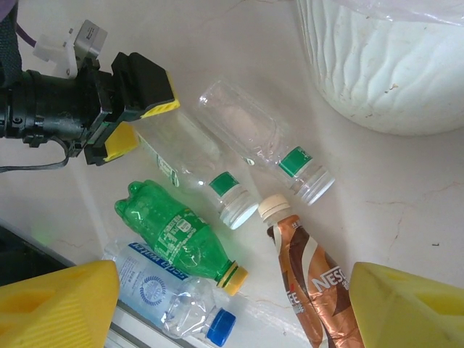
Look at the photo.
[request] Taking min over x of the image's centre point and the brown bottle at pixel (312, 279), which would be picked, the object or the centre?
[reply] the centre
[request] From the camera's view, the space between the brown bottle at pixel (312, 279) and the blue-labelled bottle at pixel (156, 290) lies on which side of the blue-labelled bottle at pixel (156, 290), right or left?
[reply] right
[request] If you scatter-plot the objects' pixel coordinates on matplotlib's default y-up axes without inverting them, which of the green bottle at pixel (174, 232) or the blue-labelled bottle at pixel (156, 290) is plotted higher?
[reply] the blue-labelled bottle
